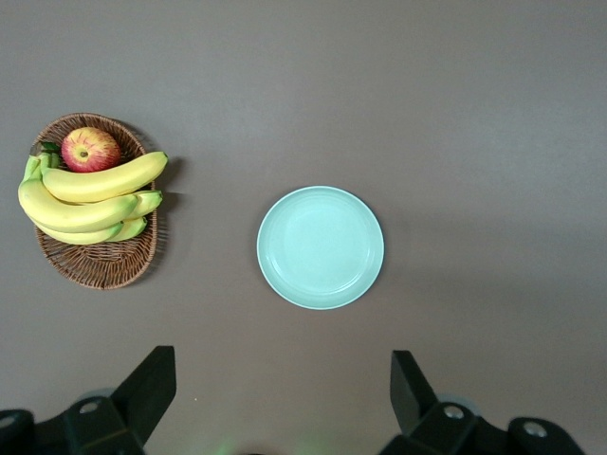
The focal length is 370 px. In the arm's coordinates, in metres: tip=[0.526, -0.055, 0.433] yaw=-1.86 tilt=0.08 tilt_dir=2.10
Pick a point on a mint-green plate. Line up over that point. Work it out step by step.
Mint-green plate: at (319, 239)
Spot straight below the gripper: (315, 230)
Error right in the picture ≈ 0.006 m
Error up in the picture ≈ -0.014 m
Picture right, in the arm's axes = (cos(yaw), sin(yaw)) = (cos(-1.86), sin(-1.86)) = (-0.285, -0.958)
Picture up, in the arm's axes = (-sin(yaw), cos(yaw)) = (0.958, -0.285)
Move = error right × picture right + error up × picture up = 0.006 × (-0.285, -0.958) + (-0.014) × (0.958, -0.285) = (-0.015, -0.002) m
New position = tip + move = (0.526, -0.055) + (-0.015, -0.002) = (0.511, -0.057) m
Distance to move = √((-0.015)² + (-0.002)²) = 0.015 m
Already lined up (within 0.02 m)? 0.015 < 0.02, so yes
